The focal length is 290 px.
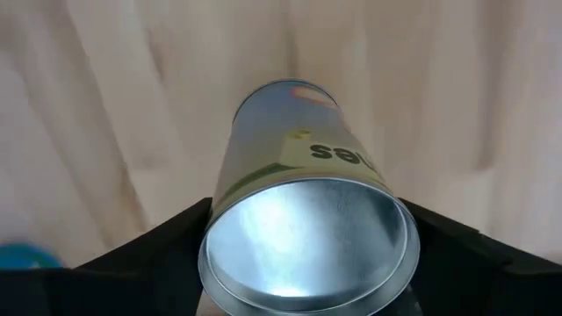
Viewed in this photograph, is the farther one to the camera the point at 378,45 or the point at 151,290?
the point at 378,45

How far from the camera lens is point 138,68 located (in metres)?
0.184

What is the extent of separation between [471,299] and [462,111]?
17.6 centimetres

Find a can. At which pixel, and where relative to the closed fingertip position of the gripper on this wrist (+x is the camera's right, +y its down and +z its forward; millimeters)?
[303, 202], offset (-3, -5, -17)

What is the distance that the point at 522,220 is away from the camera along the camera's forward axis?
243 mm

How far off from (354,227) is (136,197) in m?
0.183

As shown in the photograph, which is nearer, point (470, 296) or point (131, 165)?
point (470, 296)

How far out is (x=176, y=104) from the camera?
19.3 centimetres

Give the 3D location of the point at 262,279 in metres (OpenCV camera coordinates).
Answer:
(-0.005, 0.040, 0.095)

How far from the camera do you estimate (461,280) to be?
0.226ft

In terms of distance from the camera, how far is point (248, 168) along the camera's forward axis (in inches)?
3.32

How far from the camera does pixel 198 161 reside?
210mm

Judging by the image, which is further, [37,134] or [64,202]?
[64,202]

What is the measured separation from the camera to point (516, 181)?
0.227 metres

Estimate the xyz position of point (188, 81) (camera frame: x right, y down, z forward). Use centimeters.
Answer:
(-6.0, -5.3, 18.8)

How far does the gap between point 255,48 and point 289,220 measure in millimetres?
129

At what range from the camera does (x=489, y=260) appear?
0.200 ft

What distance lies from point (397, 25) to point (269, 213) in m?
0.157
